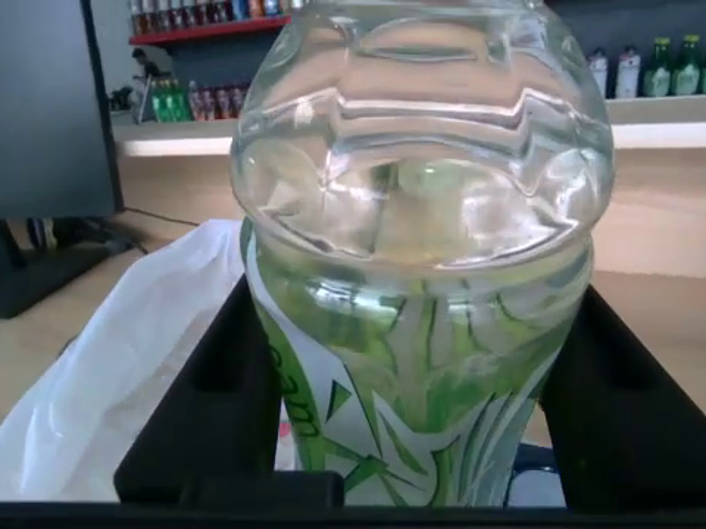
farther object (pixel (50, 279) | pixel (3, 360)) ... pixel (50, 279)
distance between pixel (3, 360) and pixel (689, 190) (m) ... 0.71
deeper object, pixel (47, 412) vs pixel (178, 87) ... pixel (178, 87)
pixel (152, 309) depth value (m) ... 0.43
sensor-to-pixel (689, 190) distance (m) ... 0.45
measured distance pixel (50, 279) to pixel (152, 309) (m) ... 0.34
